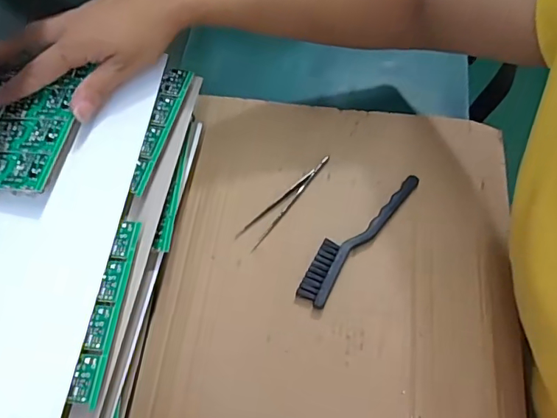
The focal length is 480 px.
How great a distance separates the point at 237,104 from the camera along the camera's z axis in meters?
0.549

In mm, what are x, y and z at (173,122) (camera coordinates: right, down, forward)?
(-96, -79, 441)

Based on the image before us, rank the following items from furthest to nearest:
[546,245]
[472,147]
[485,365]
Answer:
[472,147], [485,365], [546,245]

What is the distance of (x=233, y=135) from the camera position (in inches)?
21.14

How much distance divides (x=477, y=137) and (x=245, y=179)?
0.843 ft

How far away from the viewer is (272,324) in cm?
43.9

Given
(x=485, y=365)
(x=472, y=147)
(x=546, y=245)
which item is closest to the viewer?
(x=546, y=245)

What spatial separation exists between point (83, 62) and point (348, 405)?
0.369 m

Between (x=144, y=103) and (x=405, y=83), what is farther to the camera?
(x=405, y=83)

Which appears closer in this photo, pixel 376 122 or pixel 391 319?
pixel 391 319

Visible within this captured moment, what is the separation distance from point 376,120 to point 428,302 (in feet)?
0.672

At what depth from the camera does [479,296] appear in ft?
1.482

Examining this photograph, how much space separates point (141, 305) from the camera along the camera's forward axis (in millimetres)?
397

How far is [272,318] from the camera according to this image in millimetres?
441

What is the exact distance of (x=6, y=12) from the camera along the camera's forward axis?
669mm

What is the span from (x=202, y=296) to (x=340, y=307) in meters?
0.127

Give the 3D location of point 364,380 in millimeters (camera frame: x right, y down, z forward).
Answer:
(75, 149, 419)

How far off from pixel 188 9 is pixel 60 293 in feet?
0.850

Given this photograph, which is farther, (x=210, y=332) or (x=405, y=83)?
(x=405, y=83)

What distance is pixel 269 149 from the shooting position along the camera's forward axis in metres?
0.528

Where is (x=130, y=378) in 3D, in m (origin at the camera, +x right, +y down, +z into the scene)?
(-0.116, 0.133, 0.378)

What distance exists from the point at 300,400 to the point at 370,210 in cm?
19.5

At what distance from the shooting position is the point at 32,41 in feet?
1.374
